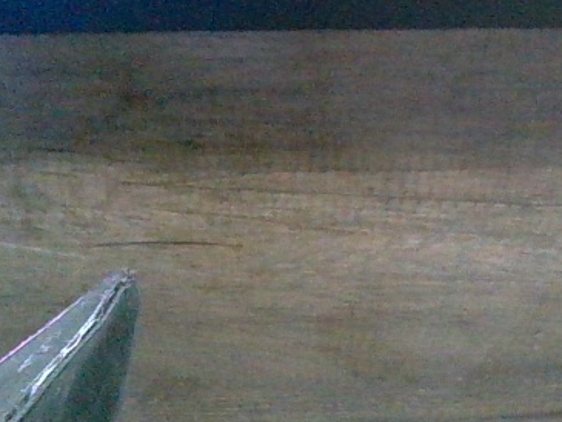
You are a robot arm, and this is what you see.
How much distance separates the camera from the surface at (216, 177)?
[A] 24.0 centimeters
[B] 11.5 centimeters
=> [A]
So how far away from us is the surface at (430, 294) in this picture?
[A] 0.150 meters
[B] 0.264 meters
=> [B]
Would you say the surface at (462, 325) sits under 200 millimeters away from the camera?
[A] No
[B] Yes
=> [A]
